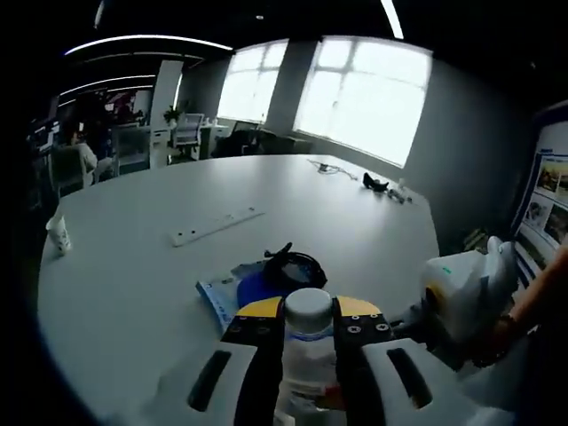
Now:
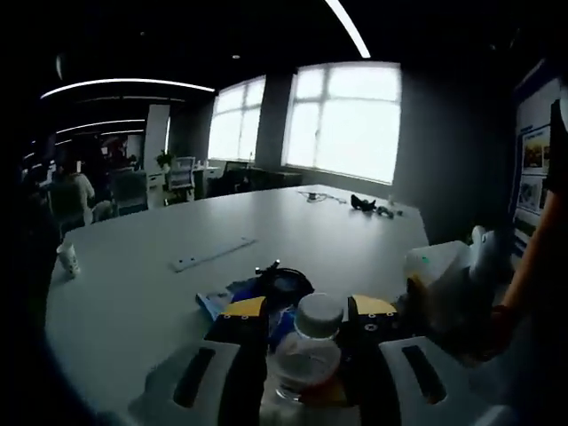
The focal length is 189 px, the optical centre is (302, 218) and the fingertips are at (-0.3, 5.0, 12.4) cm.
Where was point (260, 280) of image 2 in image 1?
[270, 265]
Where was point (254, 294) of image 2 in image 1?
[265, 286]
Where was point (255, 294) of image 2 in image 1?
[267, 287]
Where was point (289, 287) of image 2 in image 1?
[304, 277]
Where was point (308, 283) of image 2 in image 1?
[322, 273]
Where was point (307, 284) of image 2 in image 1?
[321, 274]
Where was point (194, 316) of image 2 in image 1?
[196, 305]
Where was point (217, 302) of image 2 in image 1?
[221, 289]
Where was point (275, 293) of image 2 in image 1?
[286, 283]
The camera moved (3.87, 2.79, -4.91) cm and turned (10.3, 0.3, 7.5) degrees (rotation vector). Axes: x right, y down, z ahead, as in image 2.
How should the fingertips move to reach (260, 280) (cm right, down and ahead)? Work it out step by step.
In image 1: (270, 265)
Lens distortion: too large to triangulate
Depth by eye ≈ 35.9 cm
Right of the camera ≈ -8.5 cm
Down from the camera ≈ 12.6 cm
Offset = (right, down, depth) − fingertips = (-8.5, 12.6, 35.9) − (-0.3, 5.0, 12.4) = (-8.2, 7.6, 23.5) cm
If I closed now, would that point be between the fingertips? no
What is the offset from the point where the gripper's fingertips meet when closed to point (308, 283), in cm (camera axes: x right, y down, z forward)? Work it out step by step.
In image 1: (322, 273)
Lens distortion: small
Without the rotation = (322, 273) rotated by (-10.3, -0.3, -7.5) degrees = (332, 309)
Disparity in y = 309 − 283 = 26 px
Pixels from centre = 309 − 218 = 91 px
Depth = (focal length × move down − pixels from centre × move ahead) ÷ disparity = (189 × 2.79 − 91 × (-4.91)) ÷ 26 = (527.31 − (-446.81)) ÷ 26 = 974.12 ÷ 26 = 37.5 cm
Right of the camera ≈ 1.2 cm
Down from the camera ≈ 13.5 cm
Offset = (right, down, depth) − fingertips = (1.2, 13.5, 37.5) − (-0.3, 5.0, 12.4) = (1.5, 8.5, 25.1) cm
If I closed now, would that point be between the fingertips? no
